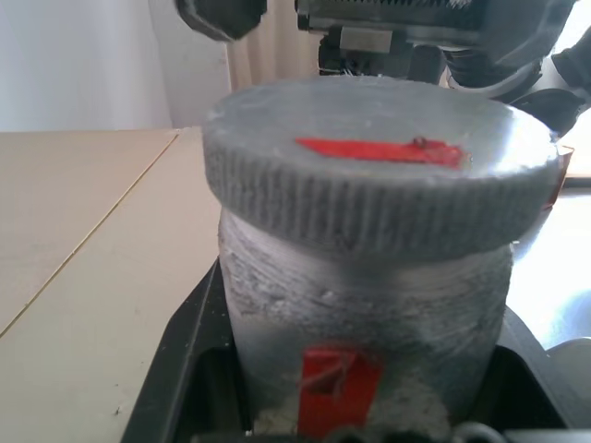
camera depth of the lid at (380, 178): 4.7 centimetres
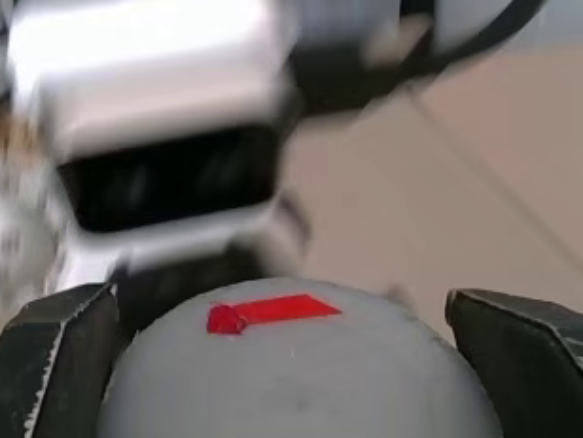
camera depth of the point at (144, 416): 8.2 centimetres
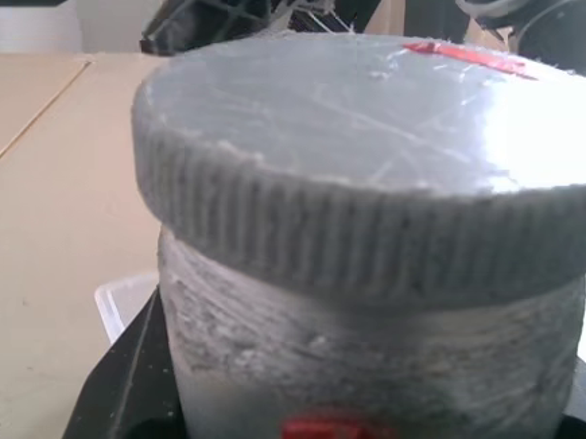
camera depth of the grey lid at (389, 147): 5.5 centimetres
